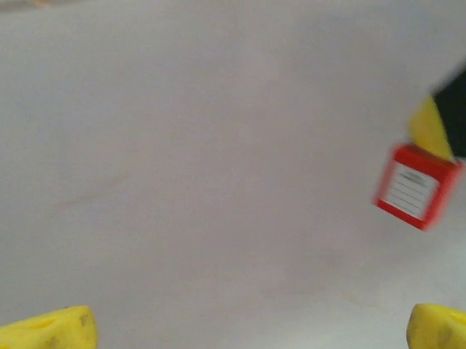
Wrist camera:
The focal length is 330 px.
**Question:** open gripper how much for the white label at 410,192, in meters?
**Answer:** 0.027

